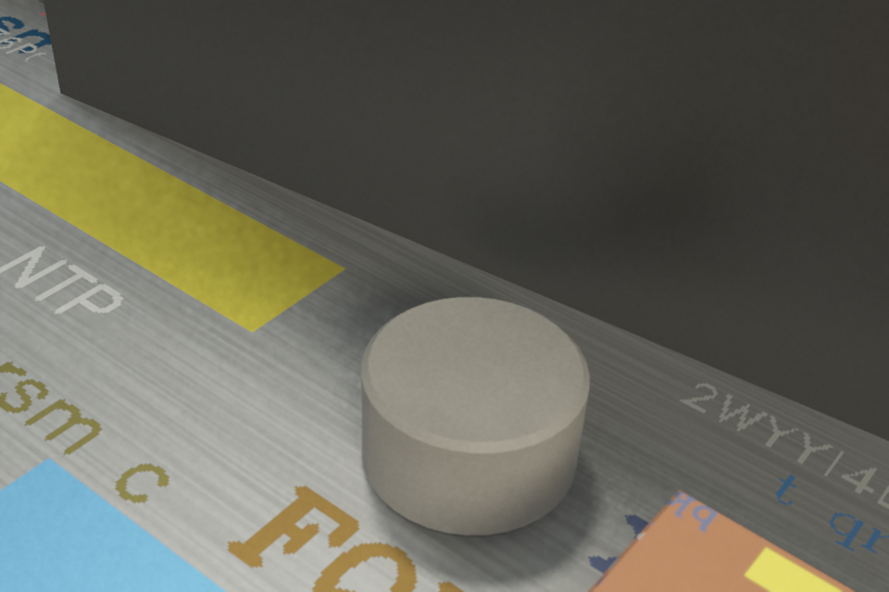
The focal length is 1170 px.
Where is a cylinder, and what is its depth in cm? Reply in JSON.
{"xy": [472, 414], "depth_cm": 20.5}
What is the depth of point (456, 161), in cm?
26.5
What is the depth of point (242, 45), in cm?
28.4
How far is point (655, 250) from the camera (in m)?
0.247
